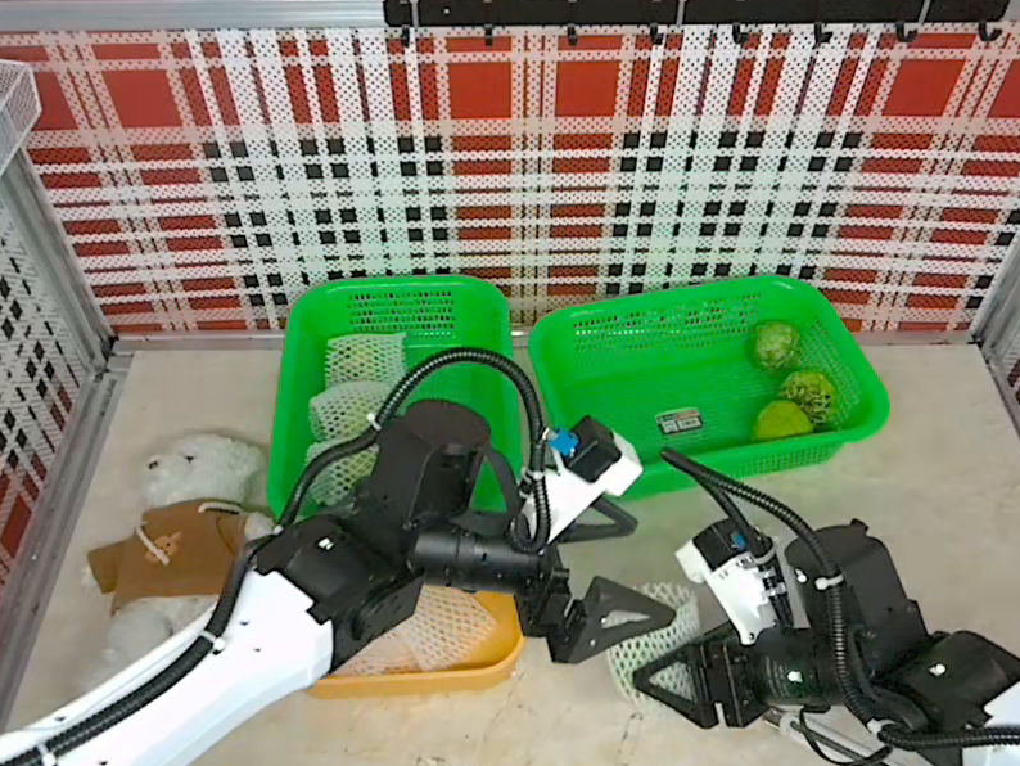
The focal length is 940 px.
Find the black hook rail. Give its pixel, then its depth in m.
(655, 12), 0.900 m
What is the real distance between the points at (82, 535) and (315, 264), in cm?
43.1
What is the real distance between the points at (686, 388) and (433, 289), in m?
0.338
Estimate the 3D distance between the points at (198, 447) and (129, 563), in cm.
14.8
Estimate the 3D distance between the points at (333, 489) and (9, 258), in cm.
69.8
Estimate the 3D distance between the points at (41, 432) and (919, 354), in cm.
112.5
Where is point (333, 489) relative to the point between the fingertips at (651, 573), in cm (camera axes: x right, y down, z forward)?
-22.0, -6.7, -7.6
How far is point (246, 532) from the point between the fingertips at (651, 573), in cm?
43.9
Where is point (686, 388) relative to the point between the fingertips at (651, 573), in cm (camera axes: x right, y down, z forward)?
11.0, -15.4, 44.3
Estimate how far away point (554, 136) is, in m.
1.065
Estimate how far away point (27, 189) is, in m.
1.065
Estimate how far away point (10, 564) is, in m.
1.067
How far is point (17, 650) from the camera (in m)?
0.978
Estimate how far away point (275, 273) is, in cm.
121.1
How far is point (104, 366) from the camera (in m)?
1.250
